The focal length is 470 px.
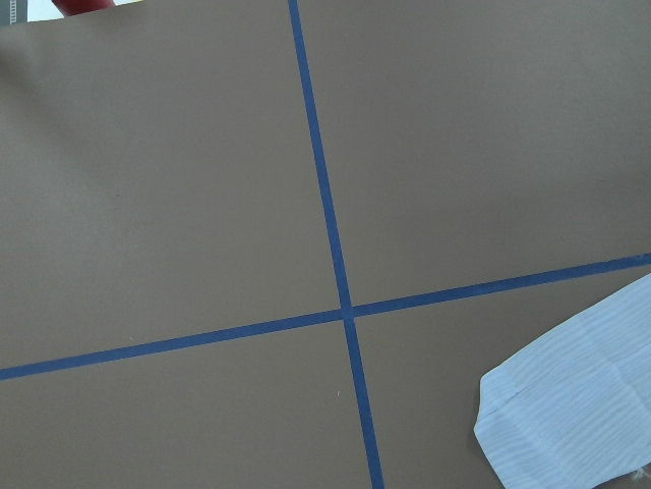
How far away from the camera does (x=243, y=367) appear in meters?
0.42

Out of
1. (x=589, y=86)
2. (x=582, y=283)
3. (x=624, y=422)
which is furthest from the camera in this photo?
(x=589, y=86)

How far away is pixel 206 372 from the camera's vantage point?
42.6cm

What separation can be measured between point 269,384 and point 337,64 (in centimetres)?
33.2

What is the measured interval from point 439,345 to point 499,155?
194mm

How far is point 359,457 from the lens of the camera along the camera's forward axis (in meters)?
0.40

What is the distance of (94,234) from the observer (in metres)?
0.47

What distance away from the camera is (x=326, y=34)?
1.690 ft

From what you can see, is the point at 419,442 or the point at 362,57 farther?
the point at 362,57

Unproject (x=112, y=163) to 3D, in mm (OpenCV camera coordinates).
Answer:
(-222, -87, 493)

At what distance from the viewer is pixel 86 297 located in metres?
0.46

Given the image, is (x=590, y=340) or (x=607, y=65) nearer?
(x=590, y=340)

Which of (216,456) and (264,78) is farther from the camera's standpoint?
(264,78)

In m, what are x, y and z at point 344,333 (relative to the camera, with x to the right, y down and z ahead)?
(0.016, 0.078, 0.425)

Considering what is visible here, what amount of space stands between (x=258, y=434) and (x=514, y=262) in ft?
0.90

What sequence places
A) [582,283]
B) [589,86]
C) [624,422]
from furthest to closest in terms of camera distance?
[589,86] > [582,283] > [624,422]

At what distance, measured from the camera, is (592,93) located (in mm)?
469

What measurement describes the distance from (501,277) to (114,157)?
40.4 cm

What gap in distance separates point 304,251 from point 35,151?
0.32 metres

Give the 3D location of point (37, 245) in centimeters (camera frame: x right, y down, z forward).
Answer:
(-29.0, -0.2, 47.4)

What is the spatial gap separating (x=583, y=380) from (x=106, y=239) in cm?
45.6

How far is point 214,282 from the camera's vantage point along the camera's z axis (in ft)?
1.47

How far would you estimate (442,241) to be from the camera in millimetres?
441
